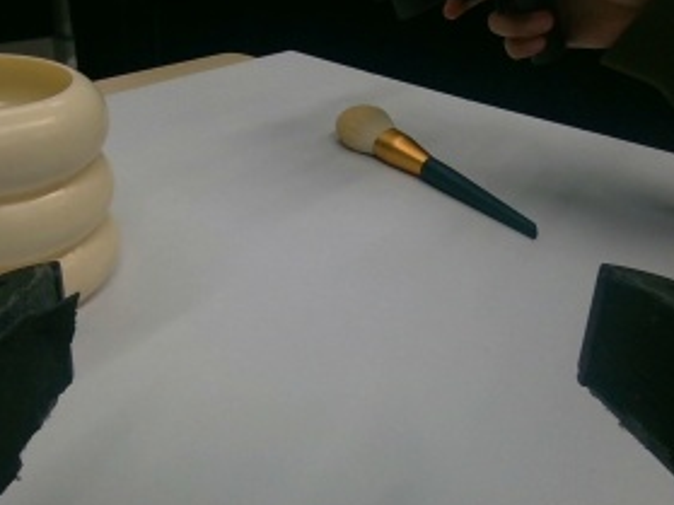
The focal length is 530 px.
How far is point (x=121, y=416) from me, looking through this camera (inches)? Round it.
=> 8 in
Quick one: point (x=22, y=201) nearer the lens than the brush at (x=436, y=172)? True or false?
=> true
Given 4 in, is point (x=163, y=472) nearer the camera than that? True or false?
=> false
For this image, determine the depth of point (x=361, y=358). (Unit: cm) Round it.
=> 25 cm
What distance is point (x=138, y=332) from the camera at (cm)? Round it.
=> 24 cm
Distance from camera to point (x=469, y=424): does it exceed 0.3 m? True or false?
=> false
